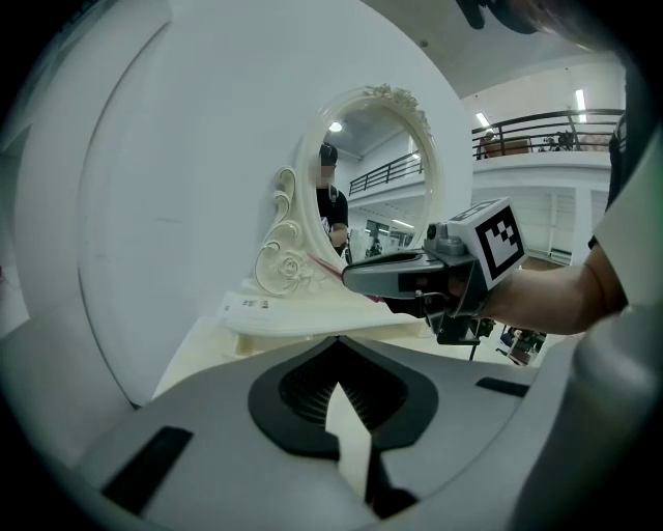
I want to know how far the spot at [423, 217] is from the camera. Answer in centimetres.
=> About 55.8 centimetres.
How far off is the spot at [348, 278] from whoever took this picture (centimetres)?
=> About 16.9 centimetres.
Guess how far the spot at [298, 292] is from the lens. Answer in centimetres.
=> About 41.0 centimetres.
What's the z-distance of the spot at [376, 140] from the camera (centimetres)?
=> About 42.7 centimetres.
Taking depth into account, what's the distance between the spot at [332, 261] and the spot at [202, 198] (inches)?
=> About 14.7 inches.
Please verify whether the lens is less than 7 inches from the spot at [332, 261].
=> No.
